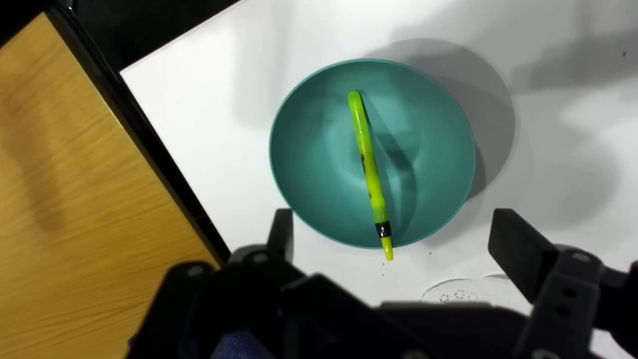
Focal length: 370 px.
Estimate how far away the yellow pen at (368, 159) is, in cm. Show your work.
Real size ≈ 16.5 cm
Edge pixels: (354, 90), (389, 260)
Size in pixels = √((389 - 354)² + (260 - 90)²) = 174 px
Distance from the camera = focal length · real size / size in pixels = 370 · 16.5 / 174 = 35.1 cm
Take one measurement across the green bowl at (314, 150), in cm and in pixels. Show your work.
Real size ≈ 17.5 cm
Edge pixels: (291, 91), (452, 216)
Size in pixels = √((452 - 291)² + (216 - 91)²) = 204 px
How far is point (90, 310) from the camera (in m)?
0.57
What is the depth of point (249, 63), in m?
0.36
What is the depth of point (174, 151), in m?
0.42
